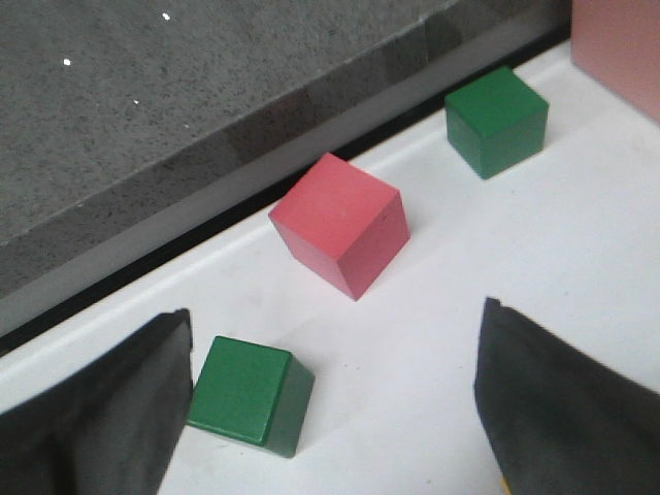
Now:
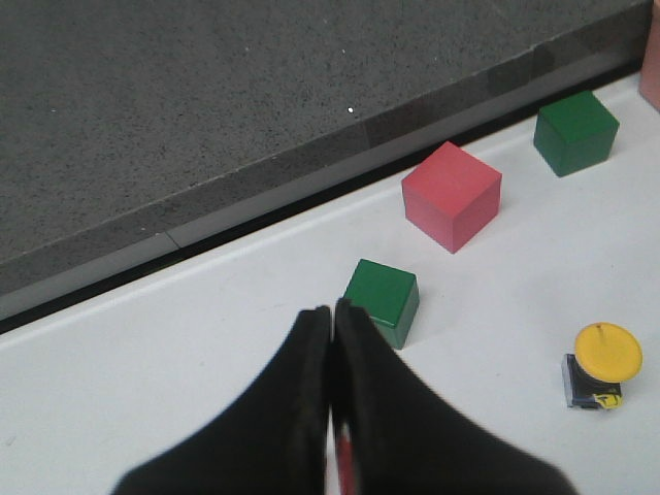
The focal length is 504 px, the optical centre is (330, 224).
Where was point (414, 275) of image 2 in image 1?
[289, 353]
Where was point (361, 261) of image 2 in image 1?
[216, 340]
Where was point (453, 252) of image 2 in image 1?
[355, 298]
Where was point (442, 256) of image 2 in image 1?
[343, 305]
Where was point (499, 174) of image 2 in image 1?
[396, 191]
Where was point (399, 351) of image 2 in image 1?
[287, 462]
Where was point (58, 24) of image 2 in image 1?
out of view
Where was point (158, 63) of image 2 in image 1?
out of view
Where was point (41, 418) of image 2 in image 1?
out of view
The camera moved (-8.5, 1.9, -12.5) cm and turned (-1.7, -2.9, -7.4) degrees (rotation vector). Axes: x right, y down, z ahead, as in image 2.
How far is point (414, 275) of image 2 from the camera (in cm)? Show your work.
In image 1: (289, 353)
Lens distortion: small
Corrected for the turn = (289, 353) rotated by (1.7, 2.9, 7.4) degrees = (300, 332)
Parallax in x = 300 − 414 = -114 px
Pixels from centre = 300 − 330 = -30 px
Depth = (focal length × move right − pixels from centre × move ahead) / parallax = (504 × (-8.5) − (-30) × (-12.5)) / (-114) = (-4284 − 375) / (-114) = -4659 / (-114) = 40.9 cm
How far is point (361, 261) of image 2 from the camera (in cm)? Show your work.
In image 1: (216, 340)
Lens distortion: small
Corrected for the turn = (216, 340) rotated by (1.7, 2.9, 7.4) degrees = (230, 310)
Parallax in x = 230 − 361 = -131 px
Pixels from centre = 230 − 330 = -100 px
Depth = (focal length × move right − pixels from centre × move ahead) / parallax = (504 × (-8.5) − (-100) × (-12.5)) / (-131) = (-4284 − 1250) / (-131) = -5534 / (-131) = 42.2 cm
